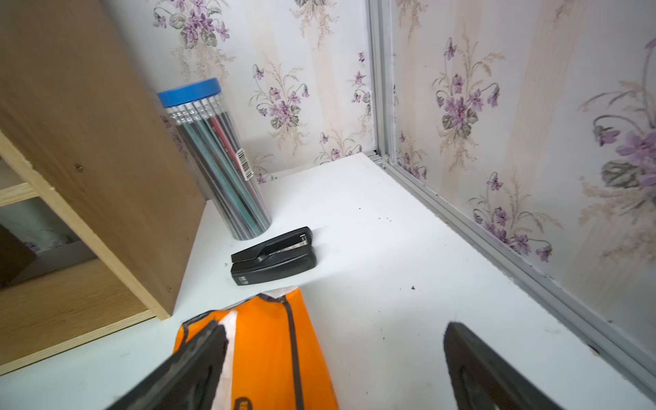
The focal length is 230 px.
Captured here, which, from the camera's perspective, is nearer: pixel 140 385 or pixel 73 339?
pixel 140 385

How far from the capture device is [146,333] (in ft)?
0.830

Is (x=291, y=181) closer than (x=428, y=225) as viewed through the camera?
No

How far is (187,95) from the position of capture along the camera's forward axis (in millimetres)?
252

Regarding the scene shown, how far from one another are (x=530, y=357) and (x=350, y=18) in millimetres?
542

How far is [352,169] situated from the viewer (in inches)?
18.62

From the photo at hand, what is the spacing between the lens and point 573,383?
16.0cm

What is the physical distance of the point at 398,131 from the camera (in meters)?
0.521

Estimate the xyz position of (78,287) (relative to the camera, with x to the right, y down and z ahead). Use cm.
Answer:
(-34.0, 10.5, 31.2)

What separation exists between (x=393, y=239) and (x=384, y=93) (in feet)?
1.134

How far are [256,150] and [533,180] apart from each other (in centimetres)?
48.3

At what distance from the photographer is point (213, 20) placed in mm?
399

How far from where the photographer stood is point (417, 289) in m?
0.236

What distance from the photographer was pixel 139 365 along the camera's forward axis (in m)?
0.225

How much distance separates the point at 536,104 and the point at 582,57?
0.048 metres

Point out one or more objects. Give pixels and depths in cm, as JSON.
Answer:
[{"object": "orange pack", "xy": [269, 355], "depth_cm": 14.3}]

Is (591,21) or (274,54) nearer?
(591,21)

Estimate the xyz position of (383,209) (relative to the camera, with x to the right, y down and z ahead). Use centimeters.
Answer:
(8.4, 0.8, 34.8)
